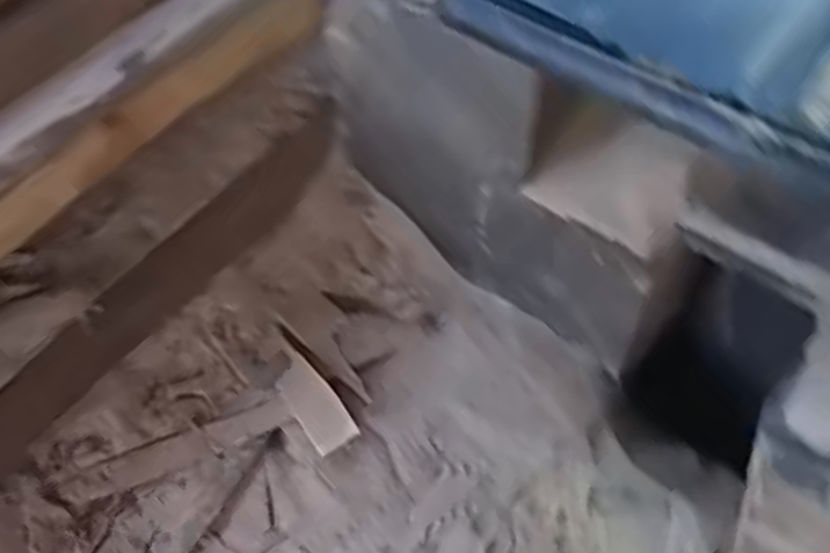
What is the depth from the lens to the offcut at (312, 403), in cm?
160.1
